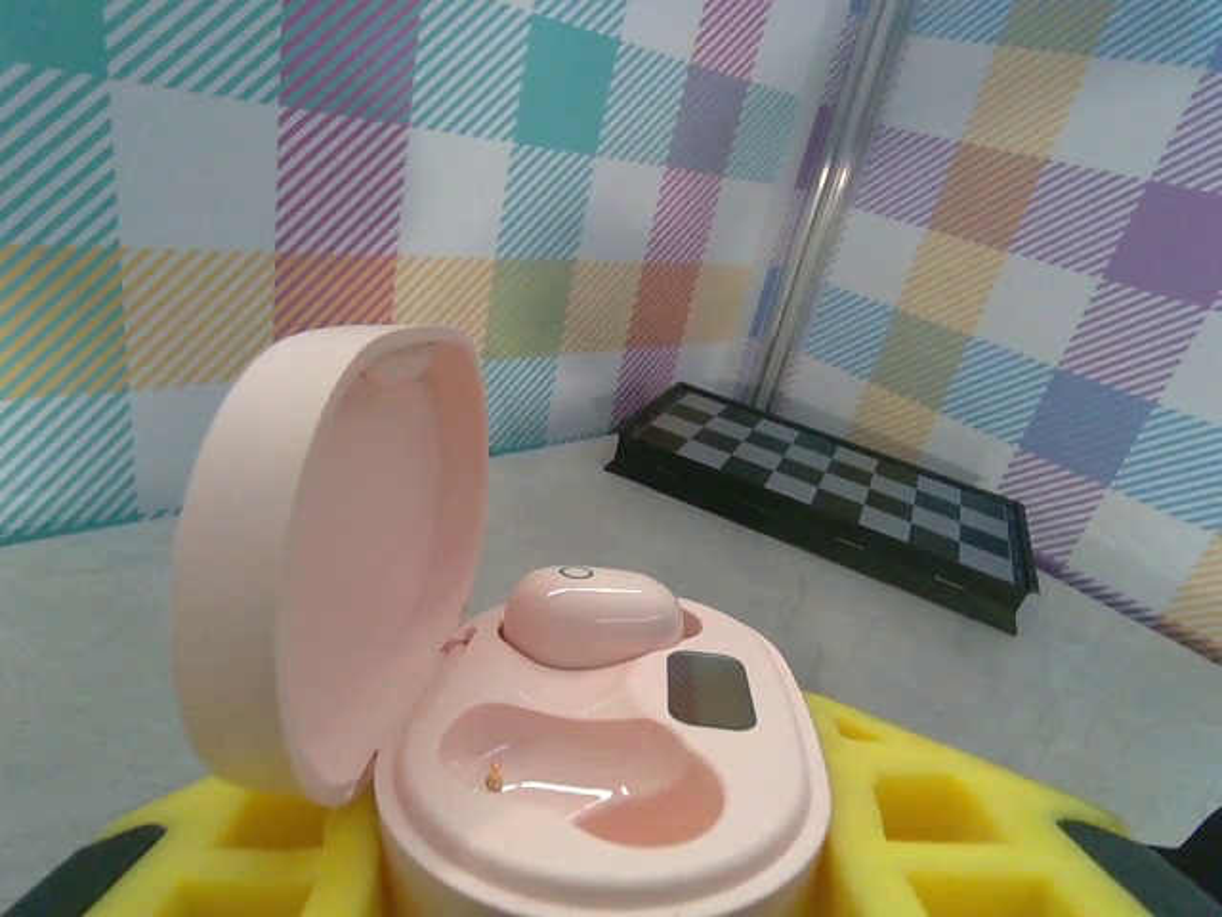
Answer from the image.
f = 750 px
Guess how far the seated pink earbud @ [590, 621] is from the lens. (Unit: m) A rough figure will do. Around 0.08 m.
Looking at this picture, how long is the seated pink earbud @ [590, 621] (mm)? It's about 21 mm long.
